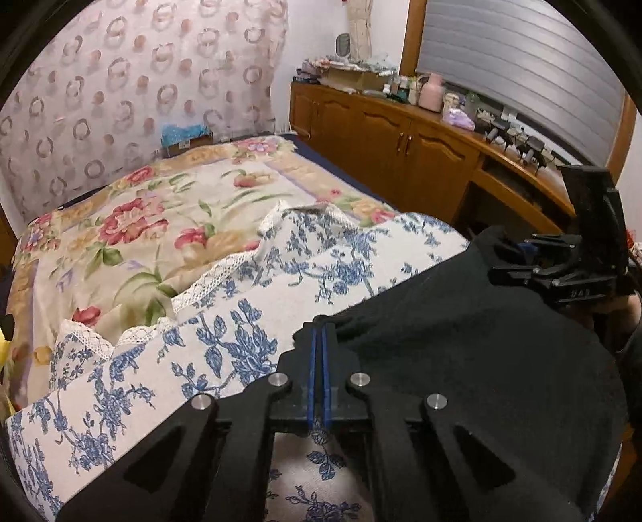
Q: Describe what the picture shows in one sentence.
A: Your black gripper is over a bed with floral bedding and a piece of dark fabric, with wooden cabinets topped by assorted items and a window with grey blinds behind.
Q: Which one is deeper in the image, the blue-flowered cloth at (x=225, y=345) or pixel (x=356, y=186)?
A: Pixel (x=356, y=186)
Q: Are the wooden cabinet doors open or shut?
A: The cabinet doors are shut.
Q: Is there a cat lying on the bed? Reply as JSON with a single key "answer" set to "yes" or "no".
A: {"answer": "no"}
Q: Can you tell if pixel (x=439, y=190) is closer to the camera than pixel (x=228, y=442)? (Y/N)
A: N
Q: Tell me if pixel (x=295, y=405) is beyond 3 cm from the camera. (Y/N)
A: Y
